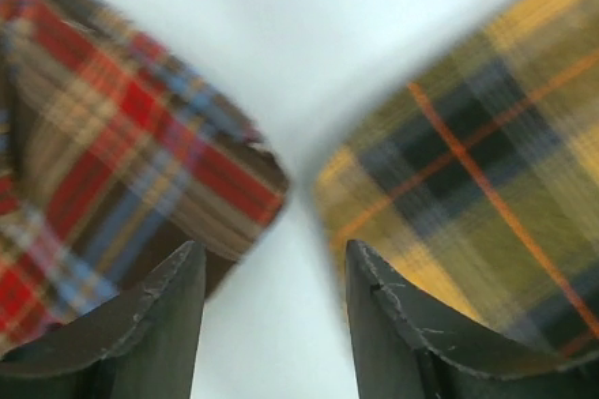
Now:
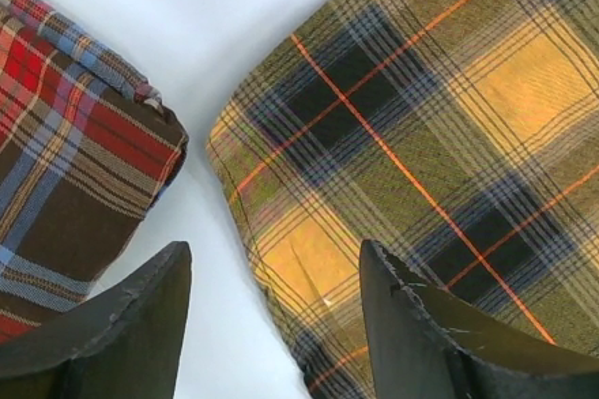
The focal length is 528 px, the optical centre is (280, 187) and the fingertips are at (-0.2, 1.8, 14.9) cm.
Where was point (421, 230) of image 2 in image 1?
[533, 295]
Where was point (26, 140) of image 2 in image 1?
[133, 179]
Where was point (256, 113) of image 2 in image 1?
[364, 160]
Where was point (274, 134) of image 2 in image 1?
[382, 183]
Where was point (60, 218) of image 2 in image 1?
[160, 257]
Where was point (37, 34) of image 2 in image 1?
[153, 75]
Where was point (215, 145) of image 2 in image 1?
[320, 191]
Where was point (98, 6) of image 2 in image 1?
[211, 48]
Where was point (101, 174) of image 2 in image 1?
[202, 216]
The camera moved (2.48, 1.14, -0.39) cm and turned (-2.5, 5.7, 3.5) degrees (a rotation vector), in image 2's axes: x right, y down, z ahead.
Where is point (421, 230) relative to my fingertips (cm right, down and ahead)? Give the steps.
In image 1: (533, 295)
Lens distortion: small
Without the rotation = (533, 295) rotated by (2.5, -5.7, -3.5) degrees = (475, 254)
Parallax in x = 475 - 421 = 54 px
Pixels from centre = 475 - 280 = 195 px
Depth = (focal length * move right - pixels from centre * move ahead) / parallax = (528 * 2.48 - 195 * (-0.39)) / 54 = (1309.44 - (-76.05)) / 54 = 1385.49 / 54 = 25.7 cm
Right of the camera = (x - centre x) * depth / focal length = (421 - 280) * 25.7 / 528 = 6.9 cm
Down from the camera = (y - centre y) * depth / focal length = (230 - 187) * 25.7 / 528 = 2.1 cm
From the fingertips = (right, down, depth) - fingertips = (6.9, 2.1, 25.7) - (-0.2, 1.8, 14.9) = (7.1, 0.3, 10.8) cm
Would the fingertips close on that exact spot? no
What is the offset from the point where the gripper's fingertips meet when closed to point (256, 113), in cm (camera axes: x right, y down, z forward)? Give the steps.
In image 1: (364, 160)
Lens distortion: small
Without the rotation = (364, 160) rotated by (2.5, -5.7, -3.5) degrees = (309, 134)
Parallax in x = 309 - 256 = 53 px
Pixels from centre = 309 - 280 = 29 px
Depth = (focal length * move right - pixels from centre * move ahead) / parallax = (528 * 2.48 - 29 * (-0.39)) / 53 = (1309.44 - (-11.31)) / 53 = 1320.75 / 53 = 24.9 cm
Right of the camera = (x - centre x) * depth / focal length = (256 - 280) * 24.9 / 528 = -1.1 cm
Down from the camera = (y - centre y) * depth / focal length = (113 - 187) * 24.9 / 528 = -3.5 cm
From the fingertips = (right, down, depth) - fingertips = (-1.1, -3.5, 24.9) - (-0.2, 1.8, 14.9) = (-0.9, -5.3, 10.0) cm
Would the fingertips close on that exact spot? no
